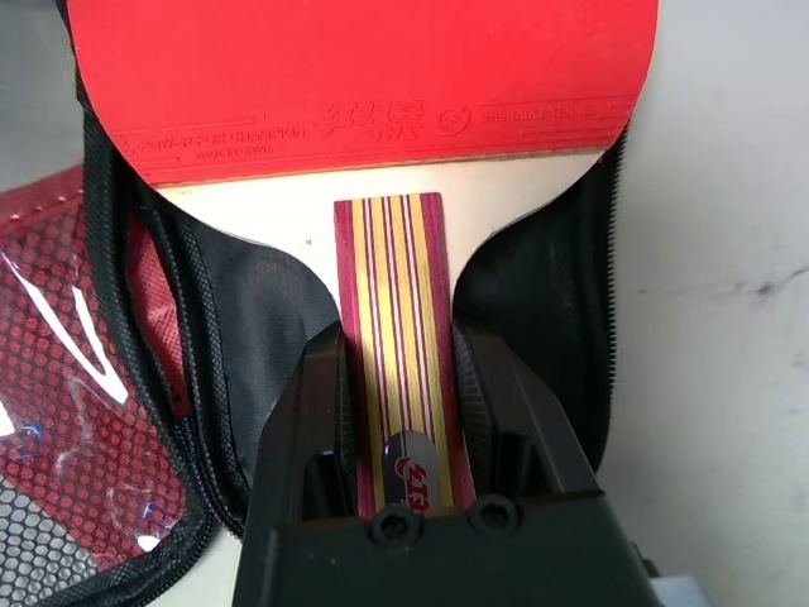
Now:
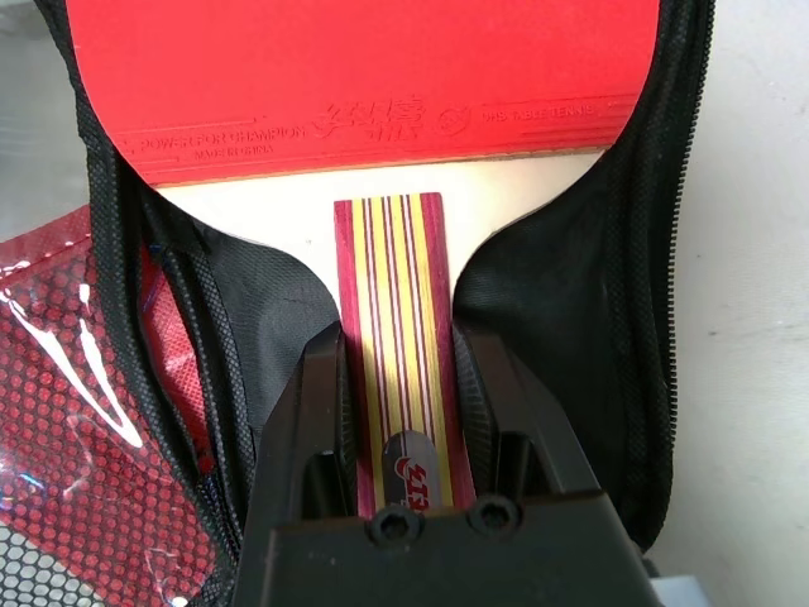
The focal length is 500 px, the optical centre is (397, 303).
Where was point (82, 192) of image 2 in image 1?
[77, 152]
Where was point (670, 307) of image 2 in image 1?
[607, 267]
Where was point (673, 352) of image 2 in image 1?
[609, 306]
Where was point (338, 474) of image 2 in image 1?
on the gripper
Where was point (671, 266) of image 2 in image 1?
[609, 230]
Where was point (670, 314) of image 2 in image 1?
[607, 272]
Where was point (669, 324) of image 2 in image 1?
[606, 281]
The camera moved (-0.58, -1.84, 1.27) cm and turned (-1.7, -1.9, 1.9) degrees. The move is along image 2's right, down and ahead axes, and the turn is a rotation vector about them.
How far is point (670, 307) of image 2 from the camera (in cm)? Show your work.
Match in image 1: (607, 267)
Lens distortion: small
With the camera's turn undone = (607, 267) rotated by (1.7, 1.9, -1.9) degrees = (626, 244)
Disparity in y = 244 - 307 = -63 px
Pixels from centre = 244 - 303 = -59 px
Depth = (focal length · move down - pixels from centre · move ahead) / disparity = (500 · (-1.84) - (-59) · 1.27) / (-63) = (-920 - (-74.93)) / (-63) = -845.07 / (-63) = 13.4 cm
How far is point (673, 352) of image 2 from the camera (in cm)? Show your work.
Match in image 1: (609, 306)
Lens distortion: small
With the camera's turn undone = (609, 306) rotated by (1.7, 1.9, -1.9) degrees = (629, 284)
Disparity in y = 284 - 352 = -68 px
Pixels from centre = 284 - 303 = -19 px
Depth = (focal length · move down - pixels from centre · move ahead) / disparity = (500 · (-1.84) - (-19) · 1.27) / (-68) = (-920 - (-24.13)) / (-68) = -895.87 / (-68) = 13.2 cm
